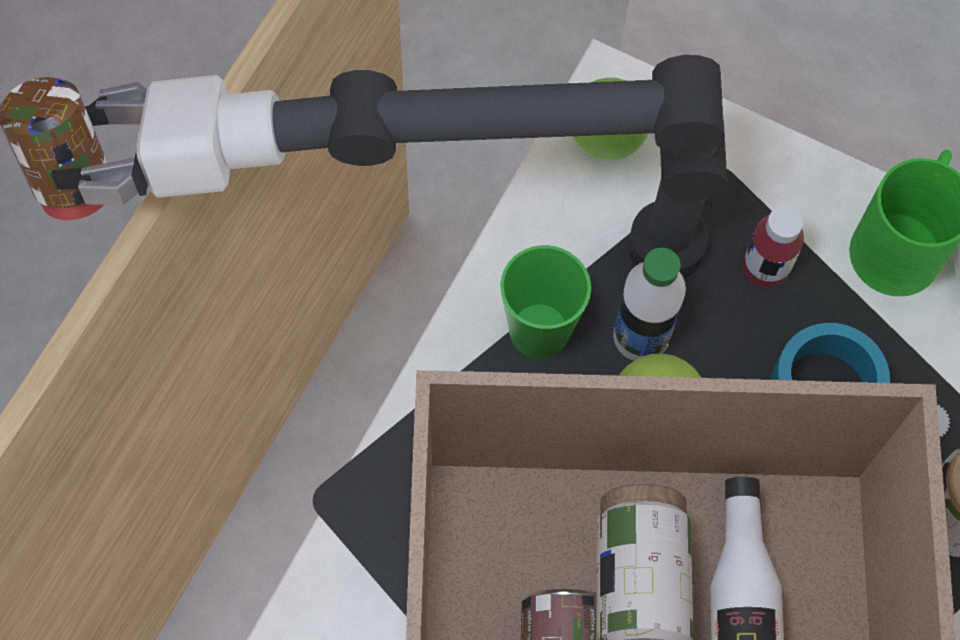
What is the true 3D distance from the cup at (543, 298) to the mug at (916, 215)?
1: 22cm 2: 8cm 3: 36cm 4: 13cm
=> 3: 36cm
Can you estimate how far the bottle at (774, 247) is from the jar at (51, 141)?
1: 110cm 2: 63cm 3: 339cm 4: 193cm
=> 2: 63cm
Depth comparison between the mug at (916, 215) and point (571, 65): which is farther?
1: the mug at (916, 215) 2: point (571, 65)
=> 2: point (571, 65)
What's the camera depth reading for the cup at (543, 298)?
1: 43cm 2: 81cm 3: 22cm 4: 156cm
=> 4: 156cm
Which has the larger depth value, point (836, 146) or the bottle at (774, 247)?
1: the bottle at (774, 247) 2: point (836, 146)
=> 2: point (836, 146)
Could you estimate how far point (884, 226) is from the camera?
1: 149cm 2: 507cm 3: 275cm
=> 1: 149cm
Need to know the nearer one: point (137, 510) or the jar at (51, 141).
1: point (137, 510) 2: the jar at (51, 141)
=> 2: the jar at (51, 141)
